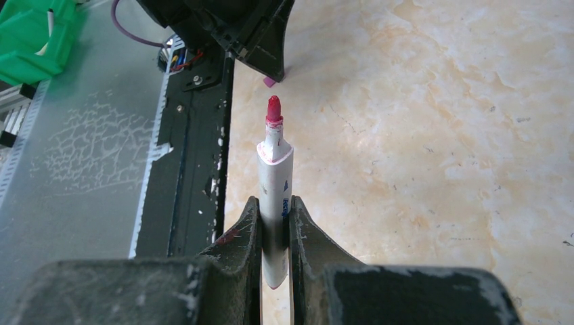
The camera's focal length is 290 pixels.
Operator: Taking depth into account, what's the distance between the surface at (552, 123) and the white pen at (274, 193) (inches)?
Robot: It's about 11.0 in.
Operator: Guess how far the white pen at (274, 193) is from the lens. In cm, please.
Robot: 10.4 cm, roughly.
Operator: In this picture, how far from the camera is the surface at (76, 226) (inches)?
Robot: Close to 16.8 in.
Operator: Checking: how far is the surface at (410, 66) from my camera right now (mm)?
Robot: The depth is 323 mm.
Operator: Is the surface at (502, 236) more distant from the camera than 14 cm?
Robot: yes
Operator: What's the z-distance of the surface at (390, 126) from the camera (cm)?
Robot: Close to 30.6 cm.
